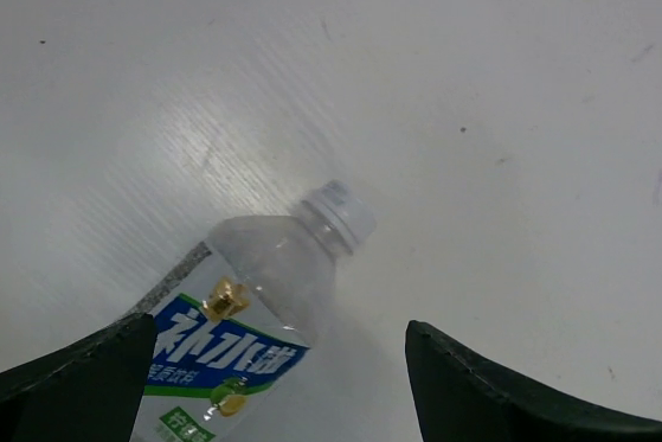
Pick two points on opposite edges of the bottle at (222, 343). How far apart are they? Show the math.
True size: about 6.0 cm
Edge pixels: (161, 282), (269, 391)
Size in the image = sqrt((269 - 161)^2 + (391 - 282)^2) = 153 px
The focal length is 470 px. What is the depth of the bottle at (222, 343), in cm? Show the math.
Distance from the camera = focal length * true size / size in the image = 470 * 6.0 / 153 = 18.4 cm
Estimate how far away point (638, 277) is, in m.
0.268
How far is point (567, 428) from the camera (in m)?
0.063
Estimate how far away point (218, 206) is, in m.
0.231
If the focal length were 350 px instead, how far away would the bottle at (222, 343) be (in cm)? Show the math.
Distance from the camera = focal length * true size / size in the image = 350 * 6.0 / 153 = 13.7 cm
